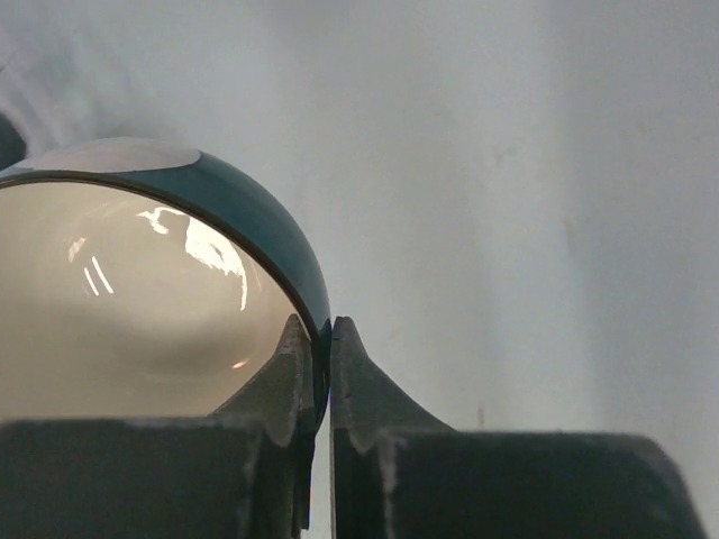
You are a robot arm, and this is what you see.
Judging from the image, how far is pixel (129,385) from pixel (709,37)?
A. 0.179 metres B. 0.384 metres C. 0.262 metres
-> B
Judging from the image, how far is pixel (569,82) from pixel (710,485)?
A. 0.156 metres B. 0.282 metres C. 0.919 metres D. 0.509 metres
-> B
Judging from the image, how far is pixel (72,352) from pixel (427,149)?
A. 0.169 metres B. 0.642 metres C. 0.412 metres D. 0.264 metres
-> D
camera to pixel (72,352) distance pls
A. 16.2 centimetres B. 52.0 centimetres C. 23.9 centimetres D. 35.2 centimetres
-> A
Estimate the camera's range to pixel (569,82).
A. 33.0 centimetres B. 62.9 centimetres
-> A
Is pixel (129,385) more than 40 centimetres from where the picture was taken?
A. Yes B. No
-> B
